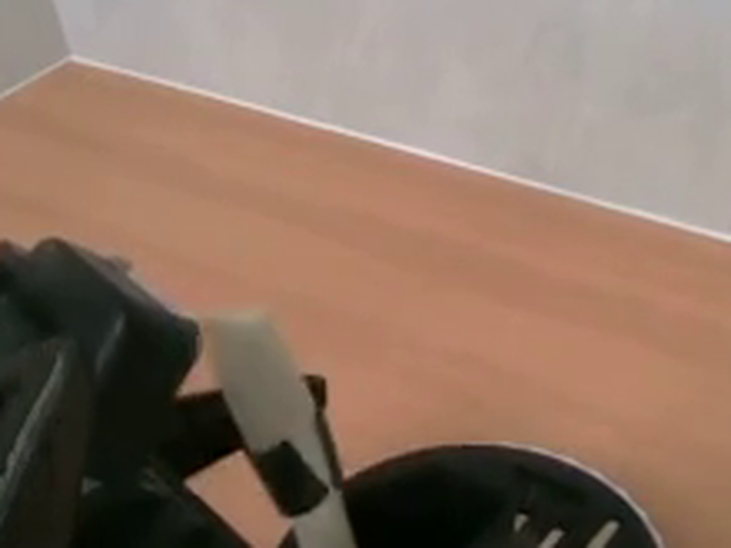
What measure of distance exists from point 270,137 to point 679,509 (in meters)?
0.597

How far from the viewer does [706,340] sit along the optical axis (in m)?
0.757

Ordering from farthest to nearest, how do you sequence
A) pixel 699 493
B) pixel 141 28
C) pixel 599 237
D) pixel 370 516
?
pixel 141 28, pixel 599 237, pixel 699 493, pixel 370 516

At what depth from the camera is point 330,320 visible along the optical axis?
0.844 metres

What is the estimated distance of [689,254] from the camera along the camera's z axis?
0.841m

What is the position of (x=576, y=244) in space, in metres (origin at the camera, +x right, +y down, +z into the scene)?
(0.171, -0.023, 0.876)

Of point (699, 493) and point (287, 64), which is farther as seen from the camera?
point (287, 64)

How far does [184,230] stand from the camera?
3.218 feet

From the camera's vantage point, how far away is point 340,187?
0.995m

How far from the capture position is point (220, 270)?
923 mm

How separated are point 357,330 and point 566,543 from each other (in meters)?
0.455

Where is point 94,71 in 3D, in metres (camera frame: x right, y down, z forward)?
(-0.298, -0.221, 1.260)

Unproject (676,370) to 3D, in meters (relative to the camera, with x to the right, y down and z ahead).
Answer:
(0.216, 0.067, 0.739)

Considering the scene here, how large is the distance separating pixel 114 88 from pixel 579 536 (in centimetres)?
96.3

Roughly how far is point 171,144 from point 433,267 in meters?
0.361

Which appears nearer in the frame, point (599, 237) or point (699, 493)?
point (699, 493)

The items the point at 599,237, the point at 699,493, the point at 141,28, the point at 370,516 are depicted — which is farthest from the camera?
the point at 141,28

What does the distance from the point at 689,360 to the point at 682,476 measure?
0.112 metres

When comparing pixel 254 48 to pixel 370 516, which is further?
pixel 254 48

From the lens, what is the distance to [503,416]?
726mm

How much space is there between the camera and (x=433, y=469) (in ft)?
1.355

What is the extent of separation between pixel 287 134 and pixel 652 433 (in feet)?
1.734

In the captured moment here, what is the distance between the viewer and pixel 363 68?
3.232ft
